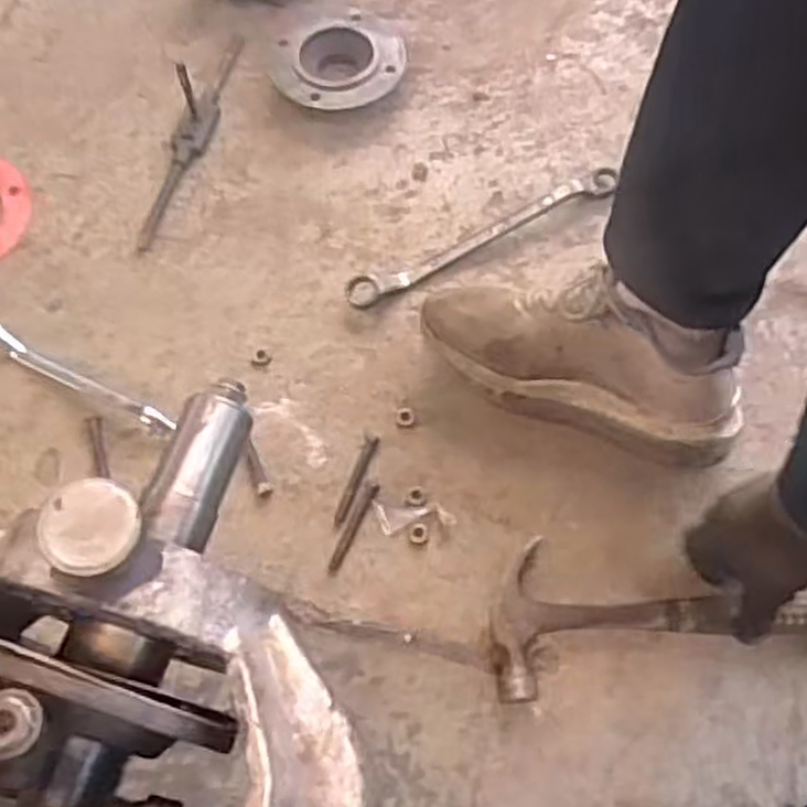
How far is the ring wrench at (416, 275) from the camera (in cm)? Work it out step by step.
Edges: (346, 299), (617, 177)
Real size parallel to the image plane ≈ 30.9 cm
Size in pixels = √((617 - 346)² + (299 - 177)²) = 297 px
Focal length ≈ 860 px
Depth = focal length · real size / size in pixels = 860 · 30.9 / 297 = 89.5 cm
